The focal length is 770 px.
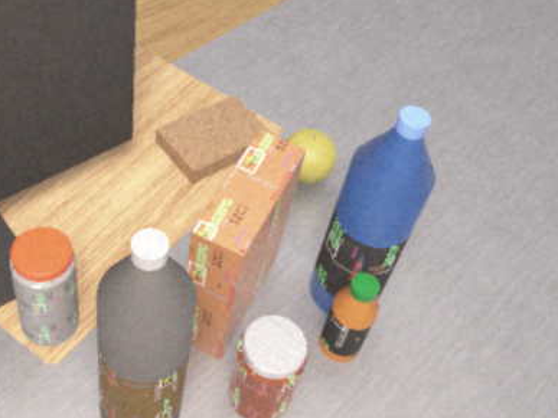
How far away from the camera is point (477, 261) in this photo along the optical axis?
1.051 meters

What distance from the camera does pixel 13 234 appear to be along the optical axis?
943mm

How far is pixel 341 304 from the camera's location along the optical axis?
0.857 m

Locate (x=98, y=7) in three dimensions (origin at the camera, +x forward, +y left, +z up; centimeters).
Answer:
(77.4, 18.7, 20.9)

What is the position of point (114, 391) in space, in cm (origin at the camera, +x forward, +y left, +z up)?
(73.1, 15.7, -17.3)

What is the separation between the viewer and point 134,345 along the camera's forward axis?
0.647m

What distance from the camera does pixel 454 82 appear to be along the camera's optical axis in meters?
1.272

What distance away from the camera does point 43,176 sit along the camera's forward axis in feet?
2.971

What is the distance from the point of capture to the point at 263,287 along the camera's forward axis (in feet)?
3.182

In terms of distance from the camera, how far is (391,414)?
0.896 meters

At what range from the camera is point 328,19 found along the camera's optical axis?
1327 mm
